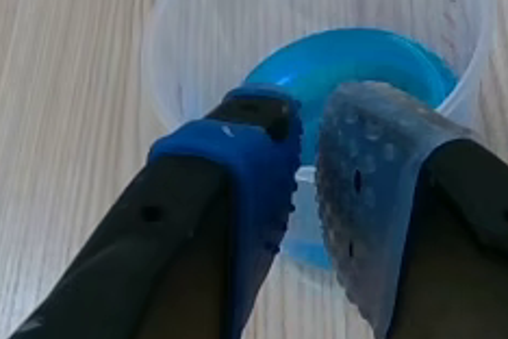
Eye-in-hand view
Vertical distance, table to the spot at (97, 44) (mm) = 0
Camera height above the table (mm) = 253
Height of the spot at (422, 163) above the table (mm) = 166
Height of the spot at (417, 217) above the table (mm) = 160
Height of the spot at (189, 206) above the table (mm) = 177
